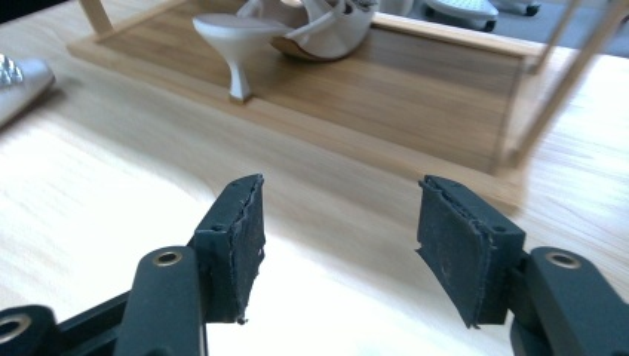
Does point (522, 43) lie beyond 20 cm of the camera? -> Yep
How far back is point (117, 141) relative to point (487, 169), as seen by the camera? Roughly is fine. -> Around 4 cm
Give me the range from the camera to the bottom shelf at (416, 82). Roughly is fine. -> Around 30 cm
